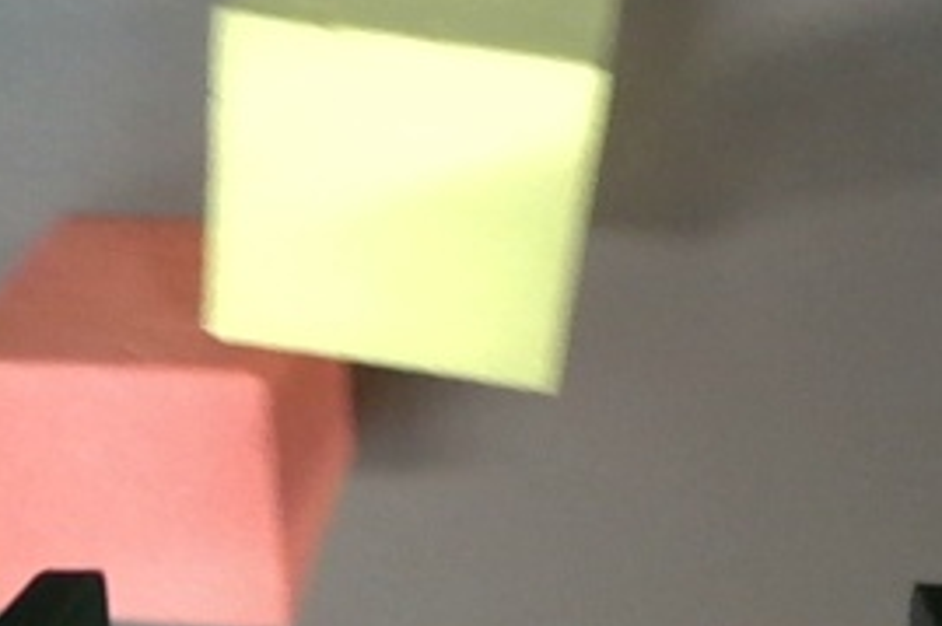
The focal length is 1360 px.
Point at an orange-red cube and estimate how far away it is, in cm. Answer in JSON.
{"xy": [138, 417], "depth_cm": 24.6}
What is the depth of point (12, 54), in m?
0.281
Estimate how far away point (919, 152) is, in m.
0.279
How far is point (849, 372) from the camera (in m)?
0.301
